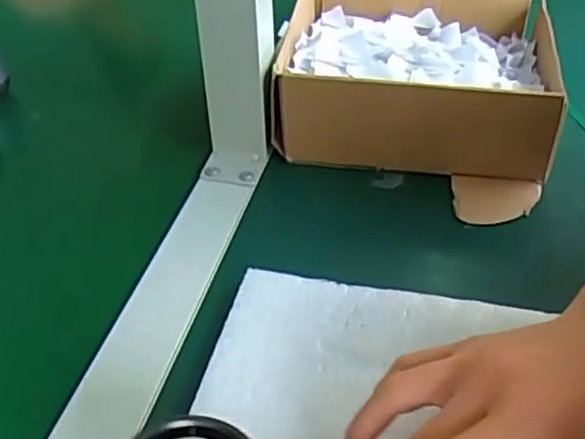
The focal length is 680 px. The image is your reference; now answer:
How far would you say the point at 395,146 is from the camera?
1.590 feet

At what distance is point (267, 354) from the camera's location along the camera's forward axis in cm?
36.0

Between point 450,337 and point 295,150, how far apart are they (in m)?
0.194

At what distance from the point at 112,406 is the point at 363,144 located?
244 mm

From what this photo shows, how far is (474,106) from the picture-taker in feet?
1.484

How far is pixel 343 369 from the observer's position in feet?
1.153

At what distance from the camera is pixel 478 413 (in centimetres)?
25.3

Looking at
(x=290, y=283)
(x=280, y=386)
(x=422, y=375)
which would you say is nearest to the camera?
(x=422, y=375)

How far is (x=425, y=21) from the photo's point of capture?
23.99 inches

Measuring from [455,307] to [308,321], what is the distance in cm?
8.5

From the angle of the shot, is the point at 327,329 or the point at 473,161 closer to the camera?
the point at 327,329

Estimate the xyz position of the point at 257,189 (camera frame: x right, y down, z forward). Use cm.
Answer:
(-2.3, -2.1, 49.0)

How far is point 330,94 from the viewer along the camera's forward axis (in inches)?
18.29

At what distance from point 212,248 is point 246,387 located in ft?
0.440

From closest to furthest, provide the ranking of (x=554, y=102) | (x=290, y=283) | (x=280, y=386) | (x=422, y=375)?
1. (x=422, y=375)
2. (x=280, y=386)
3. (x=290, y=283)
4. (x=554, y=102)

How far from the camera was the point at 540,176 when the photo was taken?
482 millimetres

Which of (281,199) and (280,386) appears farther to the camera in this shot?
(281,199)

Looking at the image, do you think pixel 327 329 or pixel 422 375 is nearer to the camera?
pixel 422 375

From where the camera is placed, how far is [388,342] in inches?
14.37

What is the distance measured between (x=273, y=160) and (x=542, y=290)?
0.216m

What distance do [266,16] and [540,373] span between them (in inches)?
12.42

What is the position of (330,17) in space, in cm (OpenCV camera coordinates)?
(3.7, -18.0, 62.0)

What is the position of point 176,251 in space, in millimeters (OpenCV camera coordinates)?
(-74, 22, 461)
